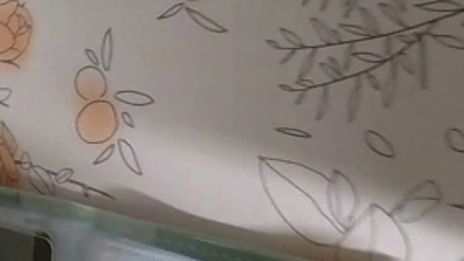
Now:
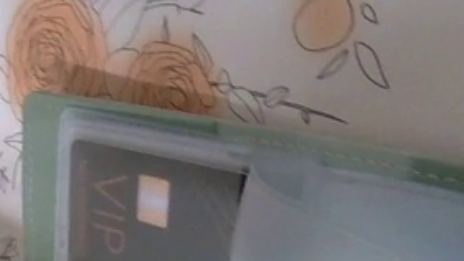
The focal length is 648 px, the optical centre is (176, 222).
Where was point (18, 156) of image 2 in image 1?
out of view
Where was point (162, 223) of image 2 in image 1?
out of view
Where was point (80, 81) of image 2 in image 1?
out of view
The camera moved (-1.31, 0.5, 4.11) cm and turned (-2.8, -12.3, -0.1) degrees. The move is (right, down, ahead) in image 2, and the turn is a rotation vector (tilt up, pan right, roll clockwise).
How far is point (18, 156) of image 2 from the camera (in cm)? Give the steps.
Same point in image 1: out of view, so can't triangulate
Depth by eye ~ 19.0 cm
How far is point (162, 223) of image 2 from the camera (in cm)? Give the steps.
Same point in image 1: out of view, so can't triangulate
Depth by eye ~ 14.5 cm
